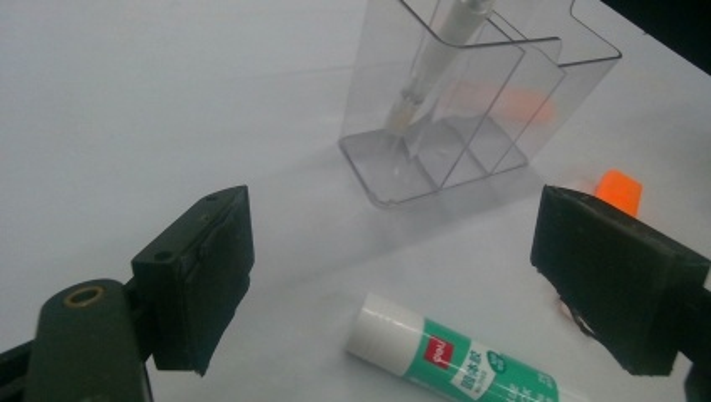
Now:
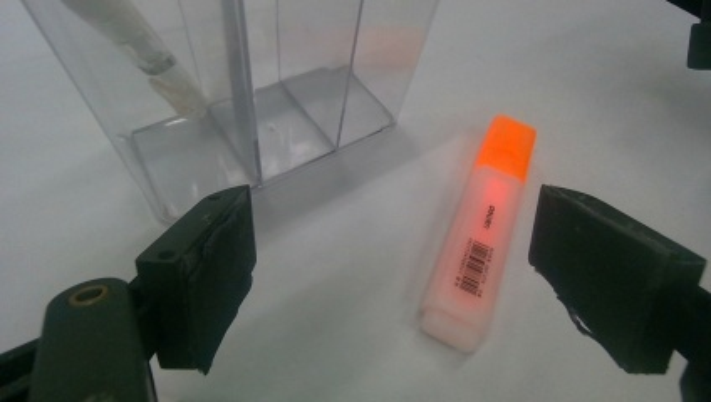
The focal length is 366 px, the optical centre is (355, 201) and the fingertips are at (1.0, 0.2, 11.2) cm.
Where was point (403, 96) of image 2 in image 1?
[540, 145]
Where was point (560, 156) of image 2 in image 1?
[657, 209]
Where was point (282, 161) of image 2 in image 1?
[450, 178]
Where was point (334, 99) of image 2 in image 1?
[488, 140]
